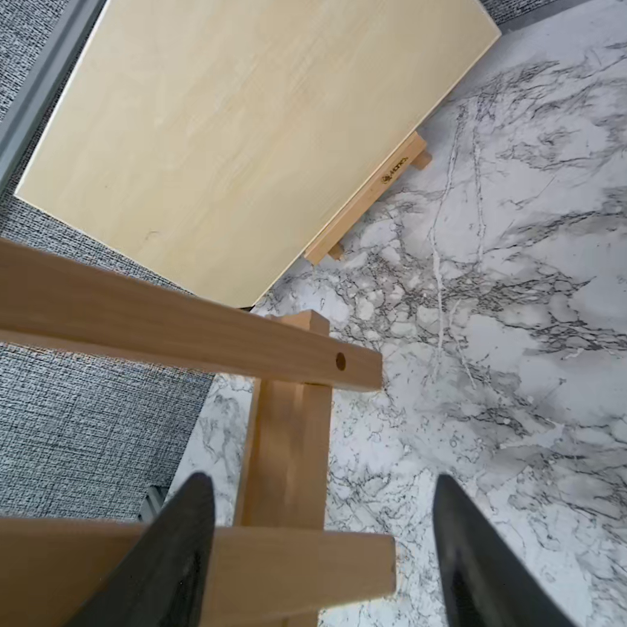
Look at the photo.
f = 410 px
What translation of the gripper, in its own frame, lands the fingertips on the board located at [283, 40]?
4.2 cm to the left, then 9.8 cm up, then 38.4 cm forward
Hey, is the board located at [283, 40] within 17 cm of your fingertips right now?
no
